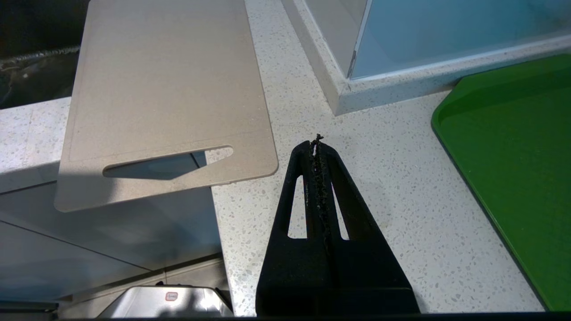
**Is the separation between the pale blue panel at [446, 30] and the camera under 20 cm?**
No

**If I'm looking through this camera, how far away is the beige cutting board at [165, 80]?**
38.9 cm

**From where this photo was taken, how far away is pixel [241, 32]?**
43.5 cm

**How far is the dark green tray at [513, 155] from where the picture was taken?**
34.4 cm

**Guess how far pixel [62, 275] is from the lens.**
75.9 cm

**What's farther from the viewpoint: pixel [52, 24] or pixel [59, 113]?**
Pixel [52, 24]

